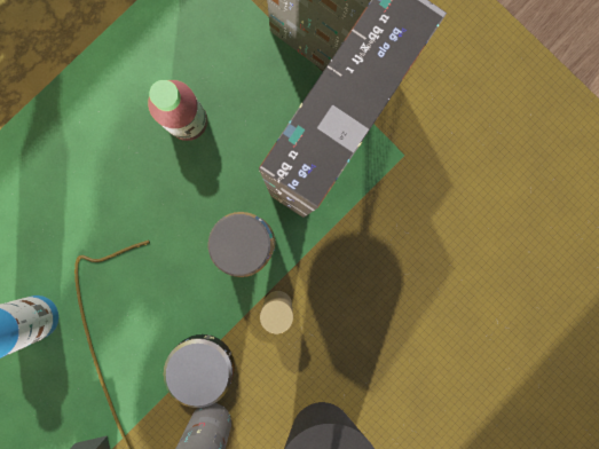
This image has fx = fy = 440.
Q1. I'd like the distance from the camera to the box located at (349, 96). [cm]
A1. 32.6 cm

Q2. How far is the spot at pixel (201, 32) from where the picture was taken in cm?
A2. 58.7 cm

Q3. what depth is the spot at pixel (183, 398) at
[cm]
A3. 54.6 cm

